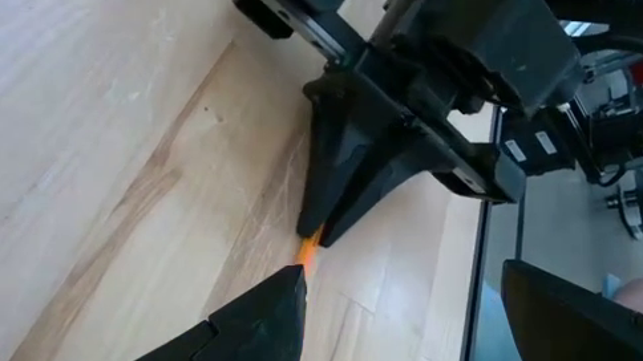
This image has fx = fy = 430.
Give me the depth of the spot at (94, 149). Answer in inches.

approx. 6.4 in

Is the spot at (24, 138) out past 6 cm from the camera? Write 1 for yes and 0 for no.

1

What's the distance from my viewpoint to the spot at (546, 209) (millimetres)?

approx. 2762 mm

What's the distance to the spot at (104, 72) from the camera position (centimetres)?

approx. 17.1 cm

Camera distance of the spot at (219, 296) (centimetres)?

approx. 17.8 cm

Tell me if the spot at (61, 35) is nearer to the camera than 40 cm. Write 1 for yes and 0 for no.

1

